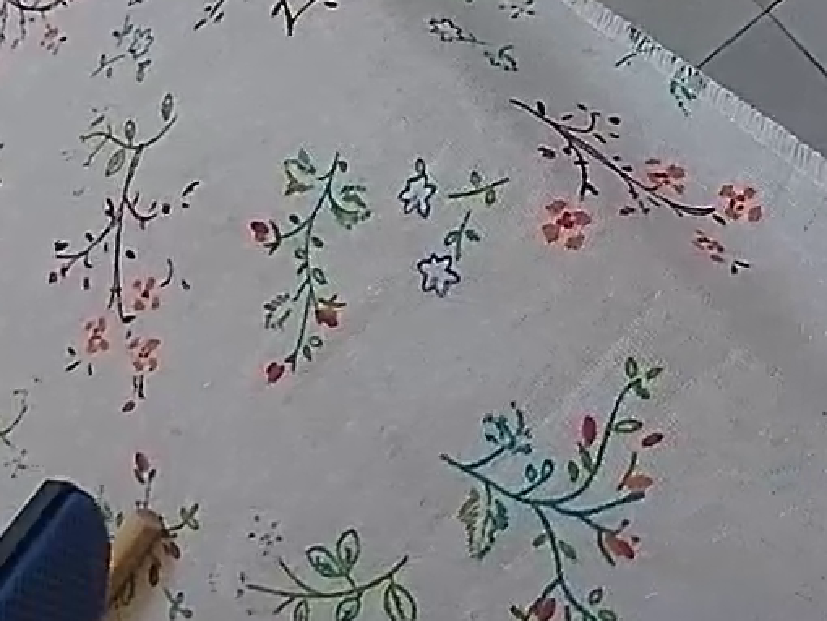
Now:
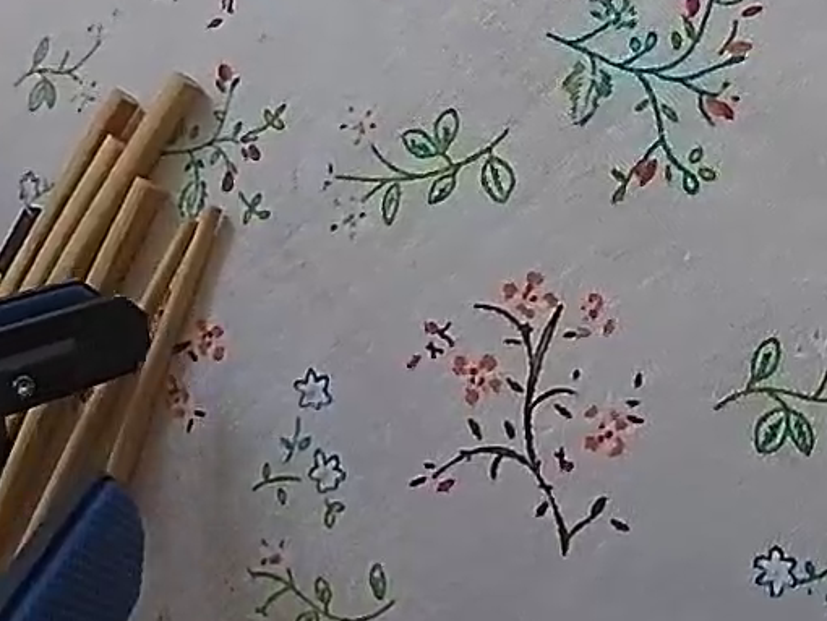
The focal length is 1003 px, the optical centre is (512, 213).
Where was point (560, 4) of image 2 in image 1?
[454, 422]
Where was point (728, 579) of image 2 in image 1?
out of view
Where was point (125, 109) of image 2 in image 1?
[54, 487]
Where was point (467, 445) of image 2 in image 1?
out of view
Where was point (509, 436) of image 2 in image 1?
out of view
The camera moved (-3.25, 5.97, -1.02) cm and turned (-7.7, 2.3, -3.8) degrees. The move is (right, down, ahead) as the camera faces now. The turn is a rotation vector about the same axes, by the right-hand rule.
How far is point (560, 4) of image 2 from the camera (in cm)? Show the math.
In image 1: (454, 422)
Lens distortion: small
Without the rotation = (454, 422) rotated by (7.7, -2.3, 3.8) degrees = (406, 279)
Shift in y = 279 − 4 = 275 px
Pixels from centre = 279 − 213 = 66 px
Depth = (focal length × move down − pixels from centre × move ahead) ÷ shift = (1003 × 5.97 − 66 × (-1.02)) ÷ 275 = (5987.91 − (-67.32)) ÷ 275 = 6055.23 ÷ 275 = 22.0 cm
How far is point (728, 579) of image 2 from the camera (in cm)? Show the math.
In image 1: out of view, so can't triangulate
Depth by eye ≈ 18.2 cm
